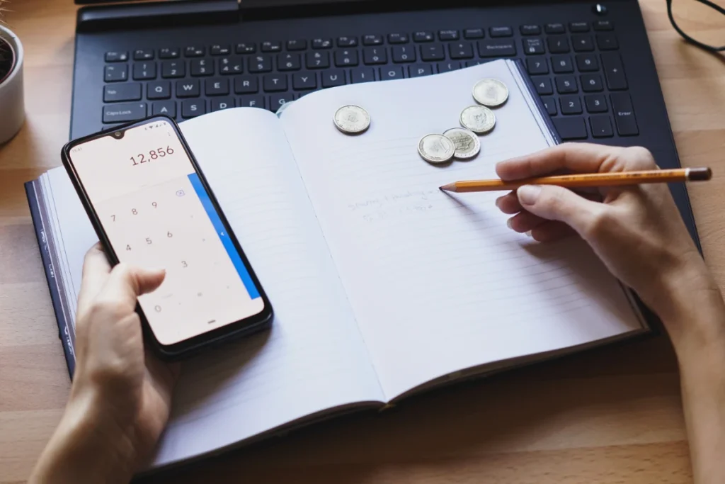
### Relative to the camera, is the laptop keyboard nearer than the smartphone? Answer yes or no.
No

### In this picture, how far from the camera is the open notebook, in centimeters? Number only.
55.7

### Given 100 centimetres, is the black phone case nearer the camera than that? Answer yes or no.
Yes

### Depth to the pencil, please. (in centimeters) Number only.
54.2

